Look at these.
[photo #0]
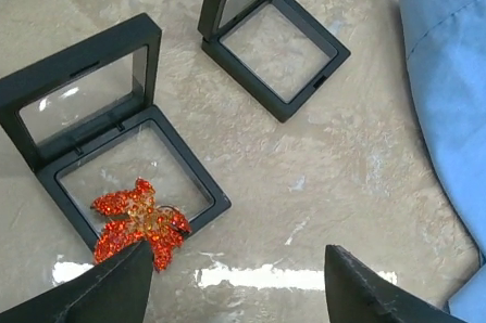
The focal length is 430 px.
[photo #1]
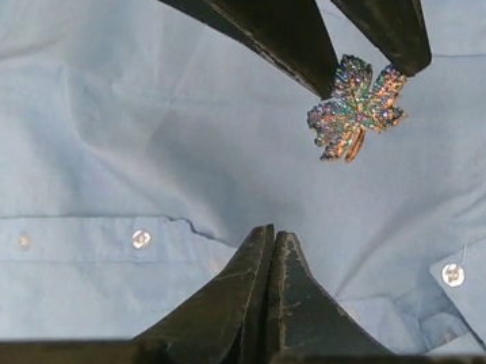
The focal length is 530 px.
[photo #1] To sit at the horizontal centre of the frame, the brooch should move left.
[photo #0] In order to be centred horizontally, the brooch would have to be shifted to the right.
